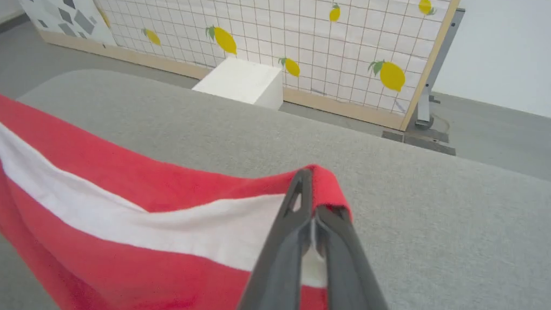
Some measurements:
> I'm wondering how far the point at (251, 127) is from the lemon-patterned grid wall at pixel (281, 12).
About 21.6 inches
> How far is the point at (461, 111) located from the point at (79, 47)?
About 68.9 inches
> Need to know if the point at (45, 230) is further from the camera than the lemon-patterned grid wall at pixel (281, 12).
No
> i need the depth for the point at (79, 47)
About 53.3 inches
> So how far away from us is the point at (510, 74) in this picture?
About 31.0 inches
